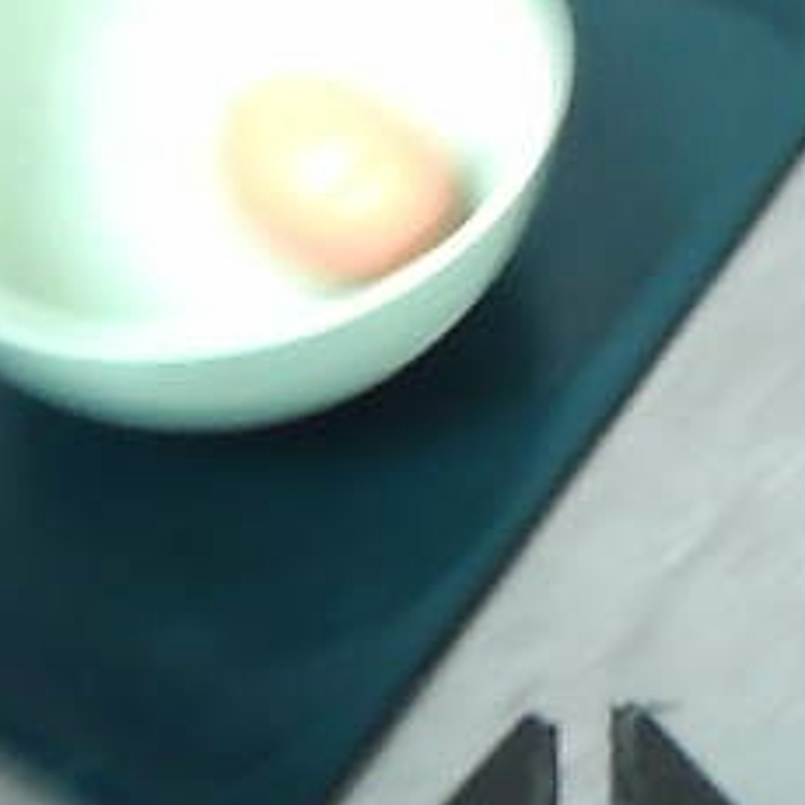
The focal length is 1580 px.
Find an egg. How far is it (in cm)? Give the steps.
Location: (334, 176)
Edge pixels: (268, 240), (394, 114)
Span in the image = sqrt((394 - 268)^2 + (240 - 114)^2) = 178 px
True span: about 3.7 cm
Distance = focal length * true span / span in the image = 1580 * 3.7 / 178 = 32.8 cm
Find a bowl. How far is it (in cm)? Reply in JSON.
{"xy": [33, 187], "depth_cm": 33.9}
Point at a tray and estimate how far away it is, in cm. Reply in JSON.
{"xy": [187, 624], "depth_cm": 30.5}
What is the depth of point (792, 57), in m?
0.40
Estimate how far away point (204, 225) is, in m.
0.35
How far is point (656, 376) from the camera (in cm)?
34.4
